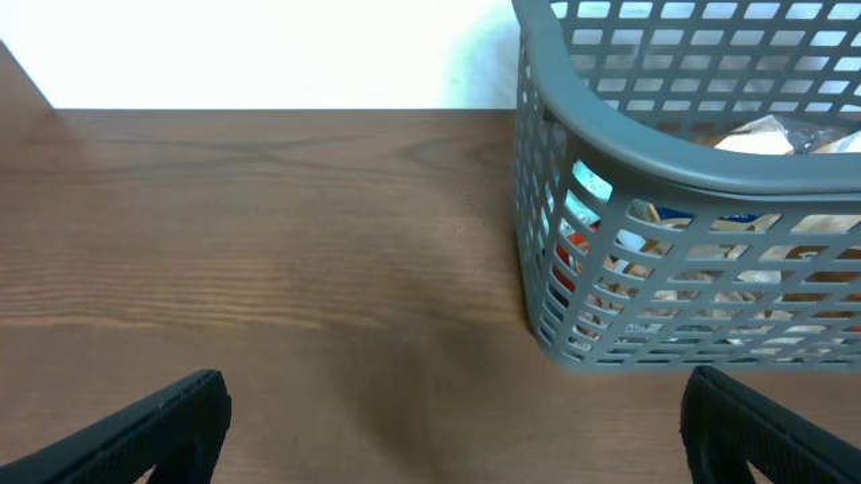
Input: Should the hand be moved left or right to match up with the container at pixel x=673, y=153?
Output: Easy: right.
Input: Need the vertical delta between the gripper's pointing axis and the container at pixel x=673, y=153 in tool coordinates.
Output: Offset is 0.034 meters up.
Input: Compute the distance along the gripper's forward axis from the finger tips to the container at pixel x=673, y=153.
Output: 0.076 meters in the pointing direction.
